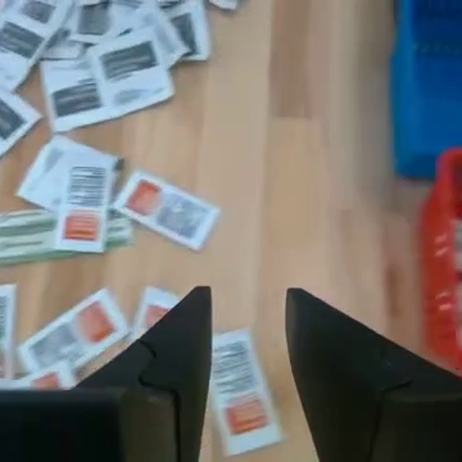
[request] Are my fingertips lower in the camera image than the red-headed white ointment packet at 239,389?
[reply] no
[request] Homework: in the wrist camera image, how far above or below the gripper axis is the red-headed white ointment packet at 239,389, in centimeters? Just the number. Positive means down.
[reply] +11.1
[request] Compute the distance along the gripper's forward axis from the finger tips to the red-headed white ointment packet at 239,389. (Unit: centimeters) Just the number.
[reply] 9.4
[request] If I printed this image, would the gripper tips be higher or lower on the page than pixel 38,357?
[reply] higher
